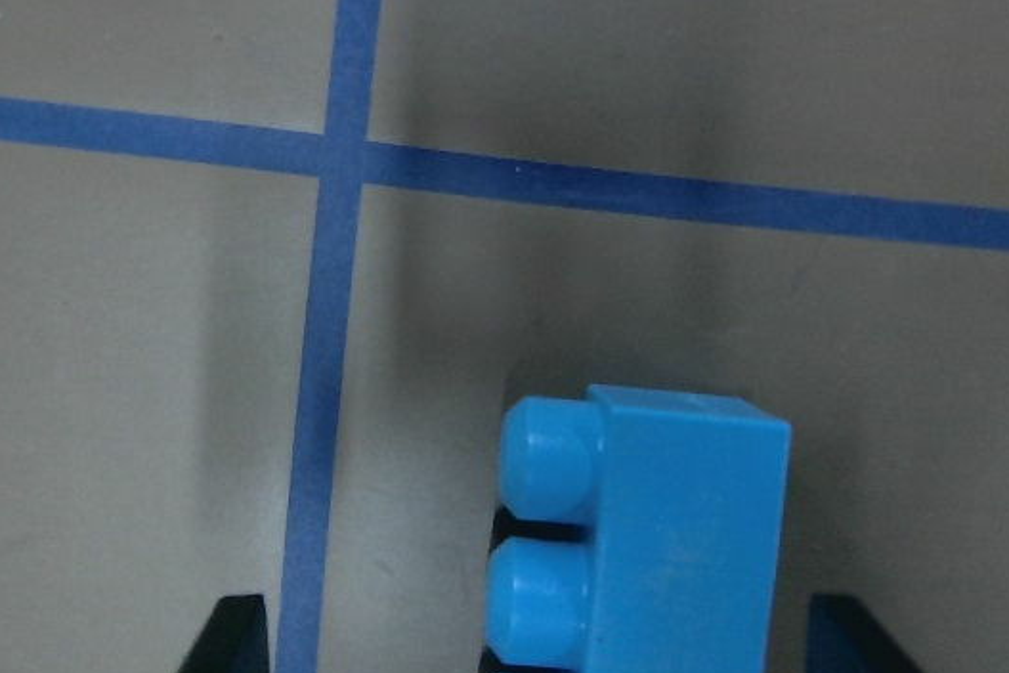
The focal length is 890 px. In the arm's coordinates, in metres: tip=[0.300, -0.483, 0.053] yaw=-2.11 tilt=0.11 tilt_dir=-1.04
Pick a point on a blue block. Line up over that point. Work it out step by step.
Blue block: at (650, 610)
Spot straight below the gripper: (527, 558)
Error right in the picture ≈ 0.025 m
Error up in the picture ≈ -0.010 m
Picture right, in the arm's axes = (cos(yaw), sin(yaw)) = (cos(-2.11), sin(-2.11)) = (-0.513, -0.858)
Picture up, in the arm's axes = (-sin(yaw), cos(yaw)) = (0.858, -0.513)
Move = error right * picture right + error up * picture up = 0.025 * (-0.513, -0.858) + (-0.010) * (0.858, -0.513) = (-0.021, -0.016) m
New position = tip + move = (0.300, -0.483) + (-0.021, -0.016) = (0.279, -0.499) m
Length of the move = sqrt((-0.021)^2 + (-0.016)^2) = 0.026 m
Lined up already (within 0.02 m)? 0.026 >= 0.02, so no
